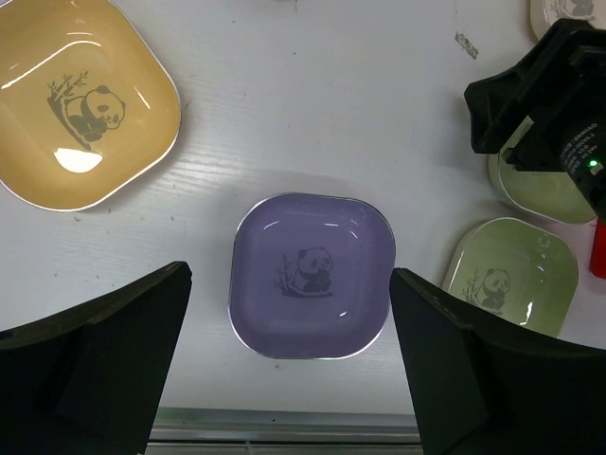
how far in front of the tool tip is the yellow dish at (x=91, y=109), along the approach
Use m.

About 0.182 m

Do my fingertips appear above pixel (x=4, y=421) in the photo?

Yes

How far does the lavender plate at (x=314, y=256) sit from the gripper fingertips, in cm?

About 20.0 cm

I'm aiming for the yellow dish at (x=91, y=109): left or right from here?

Left

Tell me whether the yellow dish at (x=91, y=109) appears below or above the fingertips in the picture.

Above

